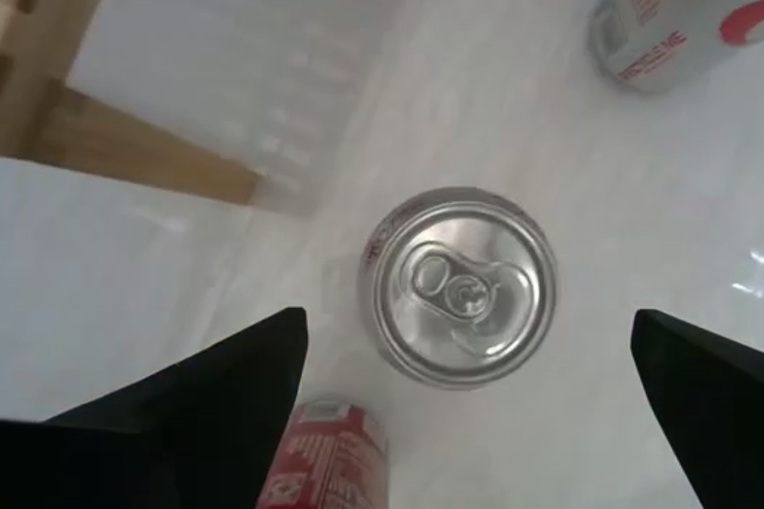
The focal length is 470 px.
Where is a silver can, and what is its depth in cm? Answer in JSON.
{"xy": [457, 277], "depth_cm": 25.4}
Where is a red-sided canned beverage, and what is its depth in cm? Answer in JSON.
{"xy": [667, 26], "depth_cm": 19.4}
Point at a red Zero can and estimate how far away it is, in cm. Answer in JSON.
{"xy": [327, 474], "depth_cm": 17.8}
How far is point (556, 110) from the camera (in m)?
0.254
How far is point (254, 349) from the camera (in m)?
0.083
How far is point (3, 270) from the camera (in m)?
0.247
